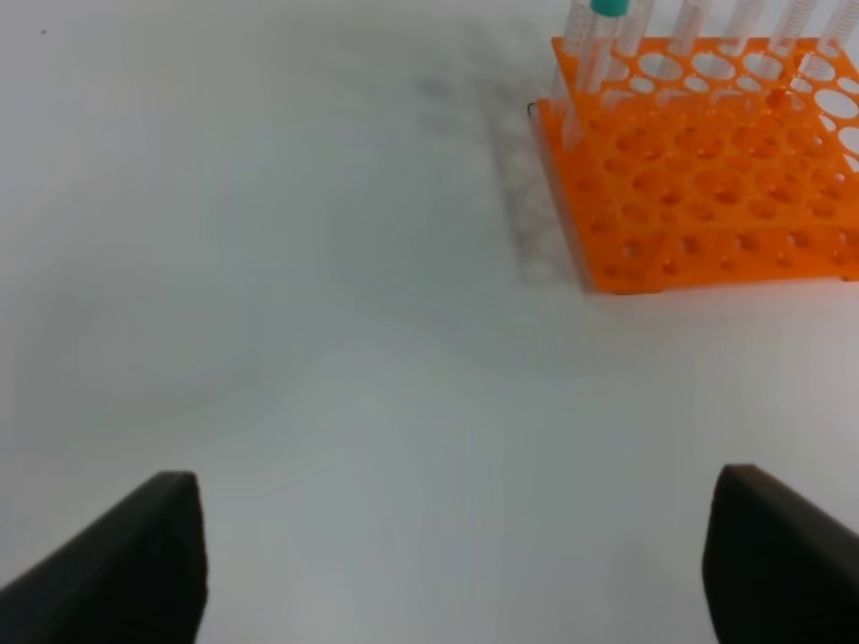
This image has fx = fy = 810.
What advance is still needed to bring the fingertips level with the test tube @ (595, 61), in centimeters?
36.2
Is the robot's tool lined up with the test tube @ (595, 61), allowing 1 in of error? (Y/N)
N
